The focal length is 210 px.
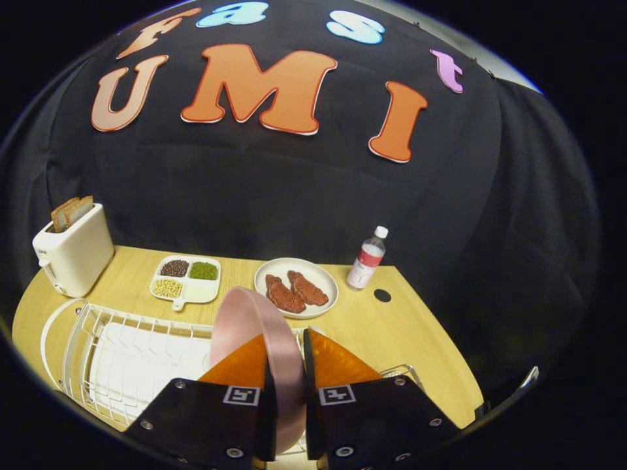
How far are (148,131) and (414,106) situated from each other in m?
0.740

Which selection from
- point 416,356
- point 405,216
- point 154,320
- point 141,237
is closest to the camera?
point 154,320

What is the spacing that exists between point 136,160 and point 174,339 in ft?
1.682

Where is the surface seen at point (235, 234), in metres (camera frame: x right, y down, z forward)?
(-0.217, -0.004, 0.569)

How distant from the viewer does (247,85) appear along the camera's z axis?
0.368 m

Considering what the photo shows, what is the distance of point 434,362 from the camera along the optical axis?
340 millimetres

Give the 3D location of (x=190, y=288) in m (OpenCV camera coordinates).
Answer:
(-0.255, 0.127, 0.381)

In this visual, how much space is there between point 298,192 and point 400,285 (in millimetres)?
433

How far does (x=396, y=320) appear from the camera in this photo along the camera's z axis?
0.459 meters

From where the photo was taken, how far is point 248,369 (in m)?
0.083

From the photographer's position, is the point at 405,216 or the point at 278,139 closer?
the point at 278,139

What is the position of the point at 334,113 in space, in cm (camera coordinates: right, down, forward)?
(6.3, -34.8, 45.5)

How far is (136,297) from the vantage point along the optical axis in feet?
1.009

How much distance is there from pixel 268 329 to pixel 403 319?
0.472m

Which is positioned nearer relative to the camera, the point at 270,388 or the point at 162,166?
the point at 270,388

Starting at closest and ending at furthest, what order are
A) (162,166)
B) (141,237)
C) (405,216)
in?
(162,166) < (141,237) < (405,216)

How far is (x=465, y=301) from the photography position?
759mm

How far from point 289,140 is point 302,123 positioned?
0.198 ft

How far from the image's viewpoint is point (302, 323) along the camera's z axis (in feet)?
1.293

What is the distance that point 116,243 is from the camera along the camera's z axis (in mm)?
488

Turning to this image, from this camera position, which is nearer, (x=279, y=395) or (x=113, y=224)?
(x=279, y=395)

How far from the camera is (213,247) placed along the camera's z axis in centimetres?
57.6

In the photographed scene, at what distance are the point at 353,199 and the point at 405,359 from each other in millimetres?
485
